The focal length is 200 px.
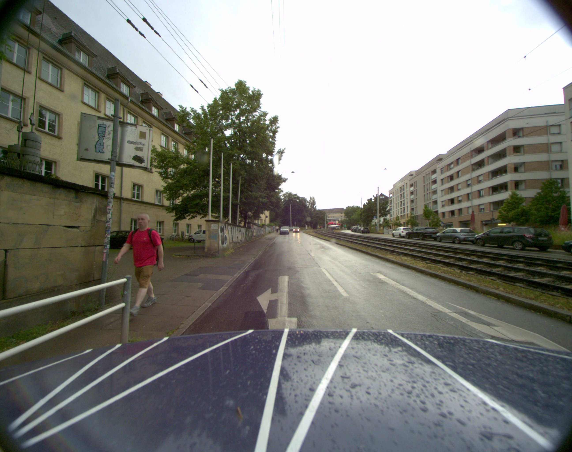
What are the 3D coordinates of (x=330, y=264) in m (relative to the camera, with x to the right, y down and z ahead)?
(1.89, 1.57, 8.85)

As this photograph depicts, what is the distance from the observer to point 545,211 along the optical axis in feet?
92.4

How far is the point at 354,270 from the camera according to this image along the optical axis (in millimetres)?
7338

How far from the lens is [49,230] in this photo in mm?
2952

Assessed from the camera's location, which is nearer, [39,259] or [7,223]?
[7,223]

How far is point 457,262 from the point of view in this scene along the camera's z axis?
28.9 ft

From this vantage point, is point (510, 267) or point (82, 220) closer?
point (82, 220)

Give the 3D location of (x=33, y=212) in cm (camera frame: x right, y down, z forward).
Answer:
(-350, -22, 276)

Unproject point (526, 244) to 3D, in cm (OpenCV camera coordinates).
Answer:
(1541, 105, 1291)

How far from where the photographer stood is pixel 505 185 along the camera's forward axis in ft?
119

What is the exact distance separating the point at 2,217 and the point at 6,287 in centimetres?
87

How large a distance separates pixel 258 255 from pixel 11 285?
30.9ft

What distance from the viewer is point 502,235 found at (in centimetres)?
1452

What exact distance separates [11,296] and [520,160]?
5264 cm

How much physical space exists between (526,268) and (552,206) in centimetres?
3442

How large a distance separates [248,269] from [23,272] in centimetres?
593

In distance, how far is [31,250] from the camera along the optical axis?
274 cm

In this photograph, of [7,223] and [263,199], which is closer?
[7,223]

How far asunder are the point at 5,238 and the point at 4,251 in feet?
0.57

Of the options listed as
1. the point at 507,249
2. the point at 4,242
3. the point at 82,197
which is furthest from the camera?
the point at 507,249

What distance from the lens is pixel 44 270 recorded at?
2.89m

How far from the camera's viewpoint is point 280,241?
2204cm

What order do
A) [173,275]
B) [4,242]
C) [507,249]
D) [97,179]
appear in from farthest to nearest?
[97,179], [507,249], [173,275], [4,242]
